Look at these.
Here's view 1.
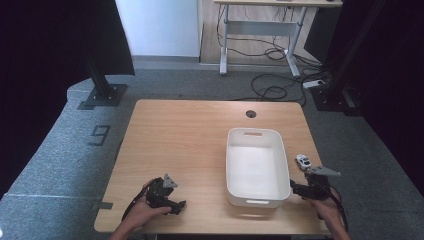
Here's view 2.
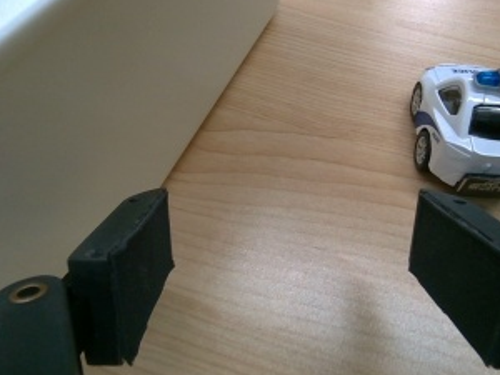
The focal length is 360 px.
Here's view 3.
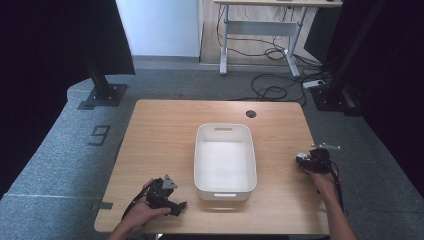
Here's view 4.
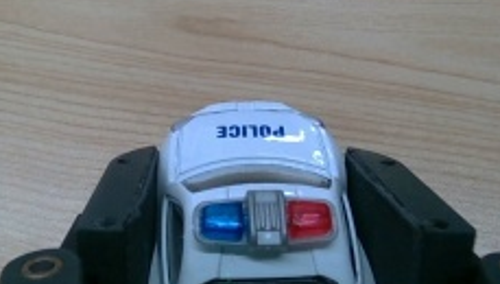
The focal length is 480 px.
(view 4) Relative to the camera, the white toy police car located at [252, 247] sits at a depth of eight centimetres.
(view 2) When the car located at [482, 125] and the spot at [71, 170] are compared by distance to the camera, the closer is the spot at [71, 170].
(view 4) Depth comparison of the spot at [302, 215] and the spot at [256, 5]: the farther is the spot at [256, 5].
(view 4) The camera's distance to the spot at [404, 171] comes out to nine centimetres.
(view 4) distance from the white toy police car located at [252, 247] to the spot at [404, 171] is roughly three centimetres
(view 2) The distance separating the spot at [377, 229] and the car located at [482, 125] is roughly five centimetres.
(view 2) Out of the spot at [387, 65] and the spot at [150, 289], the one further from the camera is the spot at [387, 65].
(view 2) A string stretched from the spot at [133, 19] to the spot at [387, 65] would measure fourteen centimetres.
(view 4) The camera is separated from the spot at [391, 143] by fourteen centimetres.
